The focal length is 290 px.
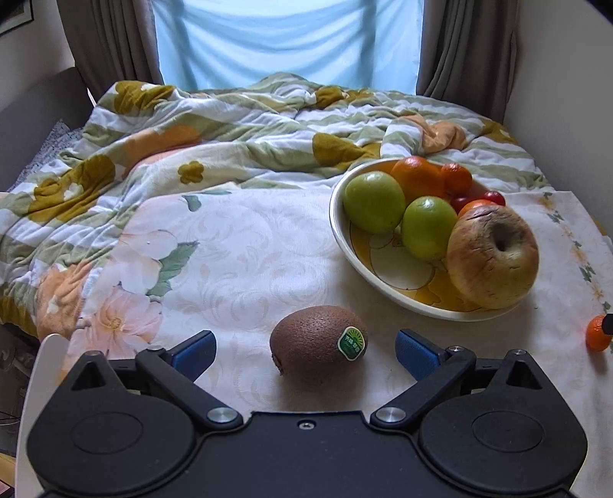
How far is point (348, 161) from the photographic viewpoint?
626mm

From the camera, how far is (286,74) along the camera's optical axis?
1.04 metres

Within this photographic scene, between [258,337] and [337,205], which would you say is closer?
[258,337]

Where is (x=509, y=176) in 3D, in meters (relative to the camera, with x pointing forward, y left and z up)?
(0.639, -0.581, 0.264)

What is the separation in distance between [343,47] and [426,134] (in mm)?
777

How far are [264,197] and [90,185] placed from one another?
72.1 centimetres

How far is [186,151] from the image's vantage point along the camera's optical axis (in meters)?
0.64

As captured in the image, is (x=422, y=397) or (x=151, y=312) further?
(x=151, y=312)

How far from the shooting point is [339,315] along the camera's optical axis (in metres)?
0.17

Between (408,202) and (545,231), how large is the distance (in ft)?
0.69

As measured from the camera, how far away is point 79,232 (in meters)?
0.55

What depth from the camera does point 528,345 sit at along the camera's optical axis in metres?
0.18

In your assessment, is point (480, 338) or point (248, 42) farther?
point (248, 42)

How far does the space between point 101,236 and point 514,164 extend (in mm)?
1152

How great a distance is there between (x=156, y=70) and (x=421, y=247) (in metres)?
1.46

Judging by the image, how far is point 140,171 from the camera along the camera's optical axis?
62.7 cm

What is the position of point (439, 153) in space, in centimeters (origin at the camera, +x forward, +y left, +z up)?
(71.5, -38.1, 33.0)

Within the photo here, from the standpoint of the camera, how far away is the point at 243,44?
3.430 feet

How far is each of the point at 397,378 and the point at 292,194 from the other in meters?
0.21

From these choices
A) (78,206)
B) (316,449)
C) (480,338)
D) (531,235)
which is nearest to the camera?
(316,449)

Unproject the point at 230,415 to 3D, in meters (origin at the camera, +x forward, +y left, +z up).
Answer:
(0.061, 0.019, -0.035)

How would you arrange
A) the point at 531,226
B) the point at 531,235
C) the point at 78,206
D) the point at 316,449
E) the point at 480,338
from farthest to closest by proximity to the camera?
the point at 78,206, the point at 531,226, the point at 480,338, the point at 531,235, the point at 316,449

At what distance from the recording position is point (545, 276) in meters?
0.23
